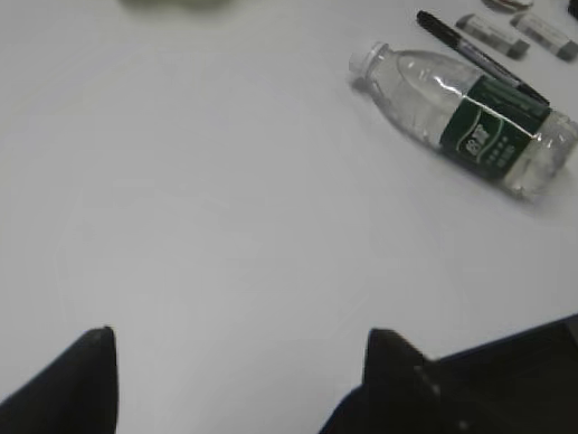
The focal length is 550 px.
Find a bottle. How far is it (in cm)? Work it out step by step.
Pixel: (470, 116)
Edge pixels: (361, 55), (561, 167)
Size in the image = √((561 − 361)² + (167 − 55)²) = 229 px
Actual size ≈ 16.7 cm
Distance from the camera = focal length × actual size / size in the image = 550 × 16.7 / 229 = 40.1 cm
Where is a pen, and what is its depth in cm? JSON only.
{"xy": [428, 21], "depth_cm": 50.3}
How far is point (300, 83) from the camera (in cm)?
47.9
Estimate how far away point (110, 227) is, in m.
0.412
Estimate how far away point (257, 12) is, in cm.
52.3
